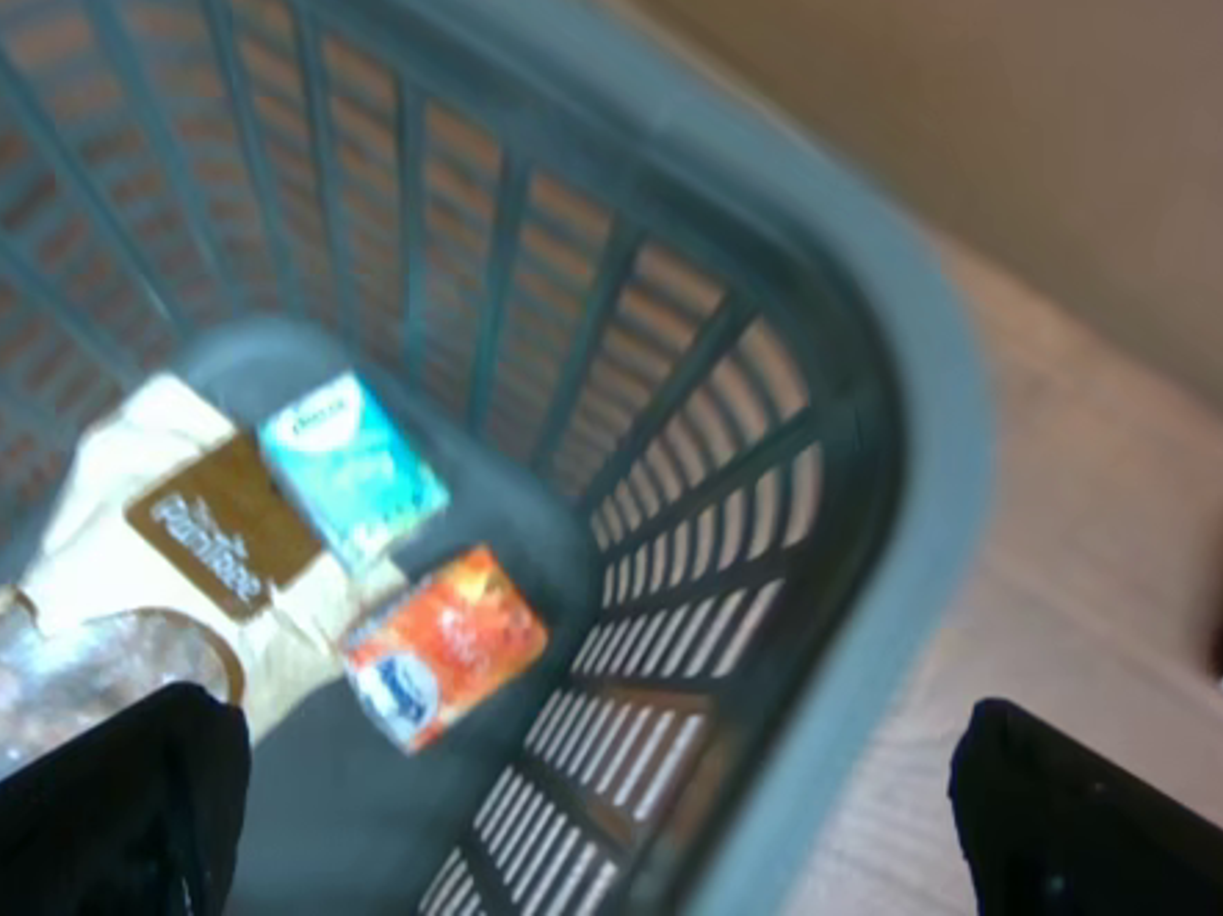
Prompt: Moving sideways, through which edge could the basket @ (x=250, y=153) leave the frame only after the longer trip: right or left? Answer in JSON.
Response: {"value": "right"}

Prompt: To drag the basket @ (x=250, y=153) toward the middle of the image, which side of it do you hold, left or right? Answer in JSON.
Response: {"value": "right"}

